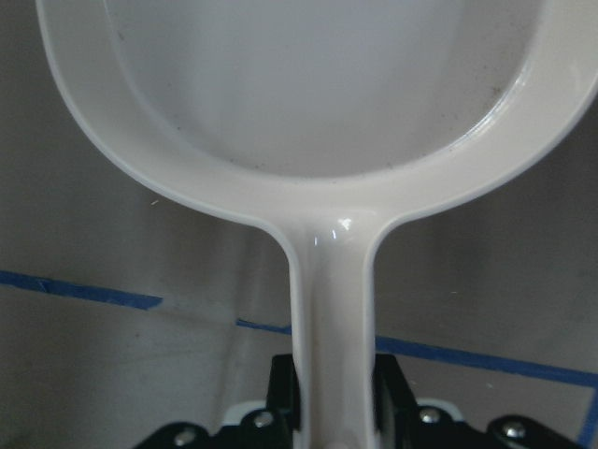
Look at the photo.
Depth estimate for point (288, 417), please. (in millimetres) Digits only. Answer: 122
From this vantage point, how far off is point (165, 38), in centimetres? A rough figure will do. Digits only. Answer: 21
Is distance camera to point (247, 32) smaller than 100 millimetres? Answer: no
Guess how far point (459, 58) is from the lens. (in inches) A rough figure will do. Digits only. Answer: 8
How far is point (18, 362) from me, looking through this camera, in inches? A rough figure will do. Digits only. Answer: 11
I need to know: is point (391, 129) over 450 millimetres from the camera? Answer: no
